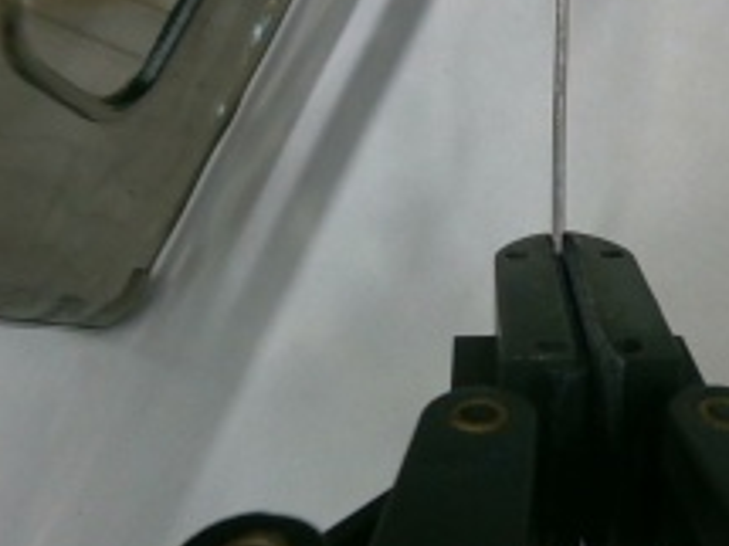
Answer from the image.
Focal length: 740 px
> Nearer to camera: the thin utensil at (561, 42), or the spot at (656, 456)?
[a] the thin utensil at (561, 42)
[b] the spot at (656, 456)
[b]
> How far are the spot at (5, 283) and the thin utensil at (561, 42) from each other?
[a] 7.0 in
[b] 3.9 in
[b]
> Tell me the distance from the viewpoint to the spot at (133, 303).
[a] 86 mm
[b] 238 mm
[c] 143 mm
[c]
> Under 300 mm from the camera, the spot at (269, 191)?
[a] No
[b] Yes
[b]
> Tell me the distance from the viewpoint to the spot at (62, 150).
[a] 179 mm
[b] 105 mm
[b]
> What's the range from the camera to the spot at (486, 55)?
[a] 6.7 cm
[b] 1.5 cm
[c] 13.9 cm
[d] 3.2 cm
[c]
